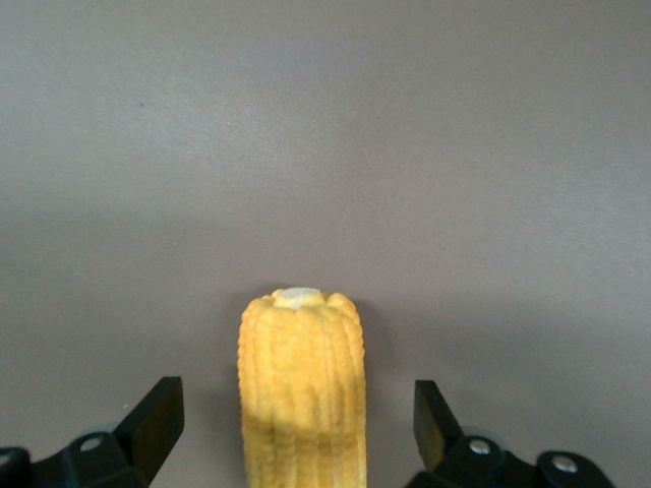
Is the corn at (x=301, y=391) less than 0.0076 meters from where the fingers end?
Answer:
No
